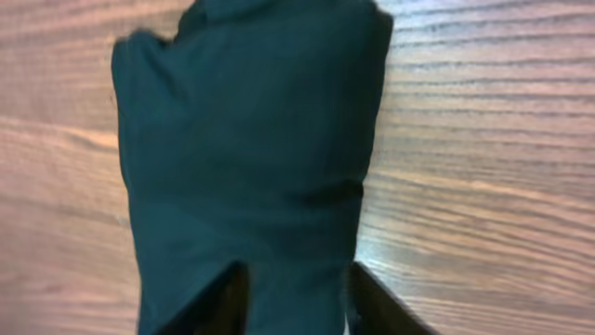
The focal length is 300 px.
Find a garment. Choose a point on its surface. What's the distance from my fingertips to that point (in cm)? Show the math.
Where the fingertips would meet: at (294, 277), depth ≈ 9.5 cm
Garment: at (248, 96), depth ≈ 17.2 cm
Ahead = object depth − fingertip depth = 17.2 − 9.5 = 7.7 cm
Right of the fingertips ≈ -2.6 cm
Down from the fingertips ≈ -7.5 cm
Distance = √(ahead² + right² + down²) = √(7.7² + (-2.6)² + (-7.5)²) = 11.1 cm
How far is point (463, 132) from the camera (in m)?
0.175
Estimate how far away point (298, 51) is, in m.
0.160
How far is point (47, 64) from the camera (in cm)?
22.5
